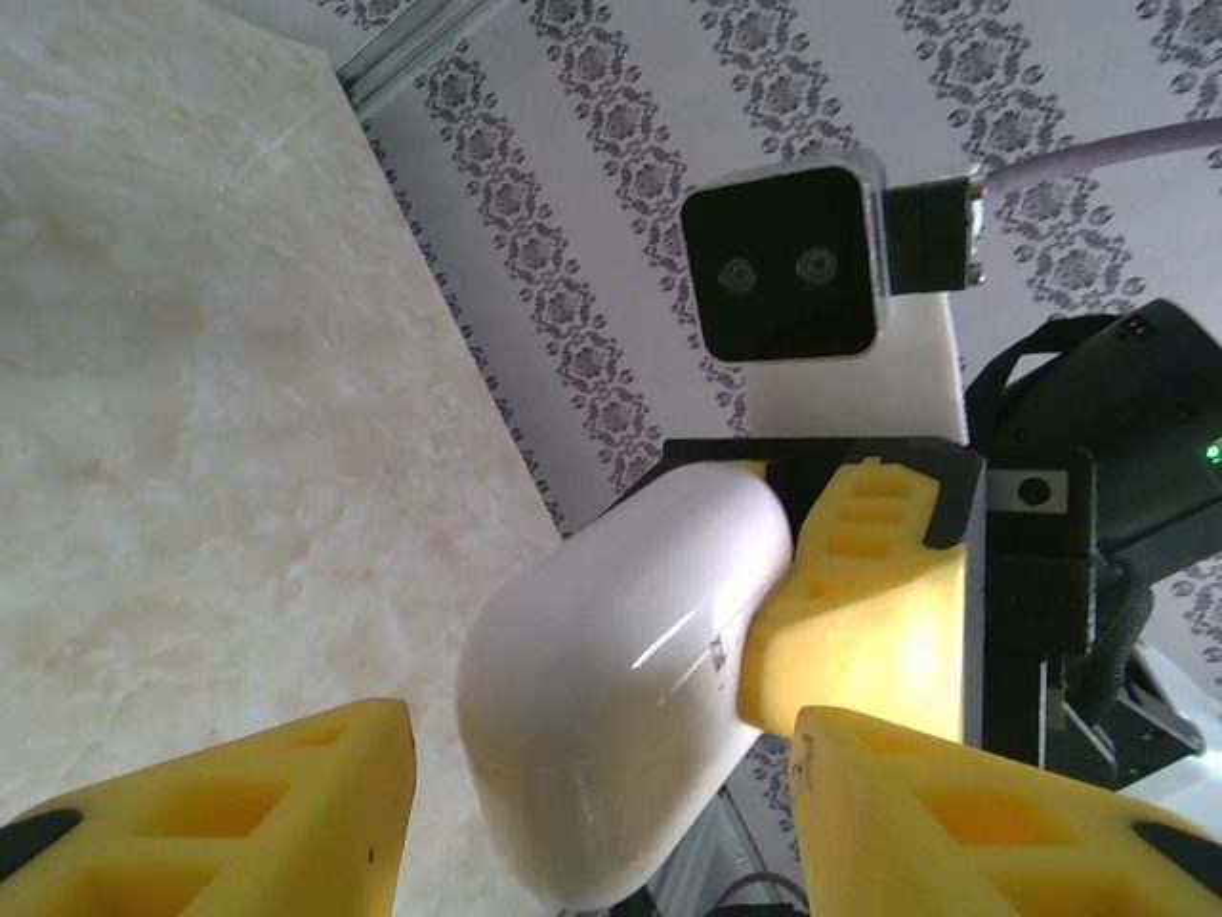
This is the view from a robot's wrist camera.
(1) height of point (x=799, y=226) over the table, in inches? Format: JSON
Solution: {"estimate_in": 12.9}
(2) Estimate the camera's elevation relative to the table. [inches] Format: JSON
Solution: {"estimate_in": 13.2}
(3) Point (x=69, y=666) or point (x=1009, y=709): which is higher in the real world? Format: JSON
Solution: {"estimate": "point (x=1009, y=709)"}
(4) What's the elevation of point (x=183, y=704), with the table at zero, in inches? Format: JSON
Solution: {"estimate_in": 0.0}
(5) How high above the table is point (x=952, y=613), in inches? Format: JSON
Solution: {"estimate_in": 12.9}
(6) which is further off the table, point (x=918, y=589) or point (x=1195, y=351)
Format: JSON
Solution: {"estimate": "point (x=1195, y=351)"}
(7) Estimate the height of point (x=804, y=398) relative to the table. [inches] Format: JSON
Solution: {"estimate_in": 12.2}
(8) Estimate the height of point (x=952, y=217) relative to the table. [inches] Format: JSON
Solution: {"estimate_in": 14.0}
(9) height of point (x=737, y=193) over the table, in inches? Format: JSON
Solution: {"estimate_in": 12.6}
